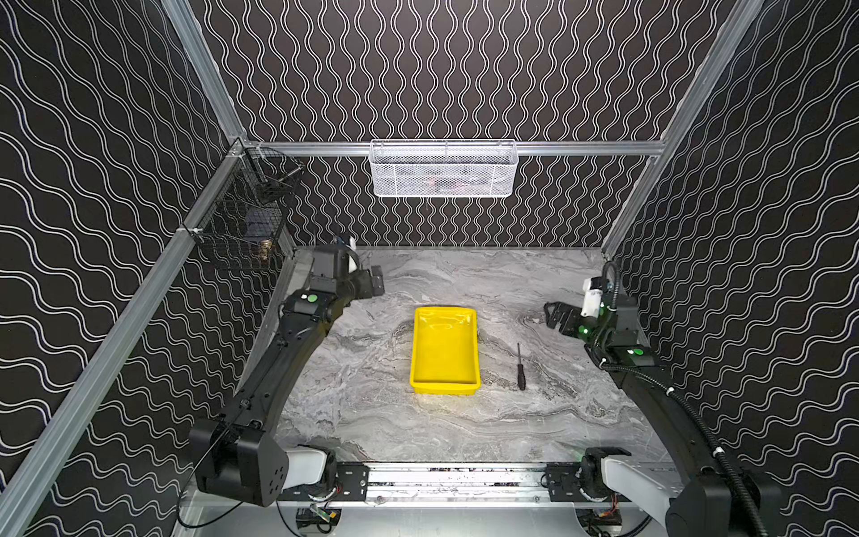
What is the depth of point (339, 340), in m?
0.994
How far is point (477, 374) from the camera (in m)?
0.854
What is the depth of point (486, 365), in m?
0.947
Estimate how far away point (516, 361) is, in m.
0.956
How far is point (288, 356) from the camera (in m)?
0.480
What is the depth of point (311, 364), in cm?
94.0
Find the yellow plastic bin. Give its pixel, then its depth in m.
(444, 360), 0.945 m
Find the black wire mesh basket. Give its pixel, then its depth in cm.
(240, 214), 96.1 cm
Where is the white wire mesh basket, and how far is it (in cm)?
(447, 173), 131.5 cm
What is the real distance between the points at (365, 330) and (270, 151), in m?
0.573
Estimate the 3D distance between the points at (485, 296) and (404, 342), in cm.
30.8
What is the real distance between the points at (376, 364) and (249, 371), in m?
0.381
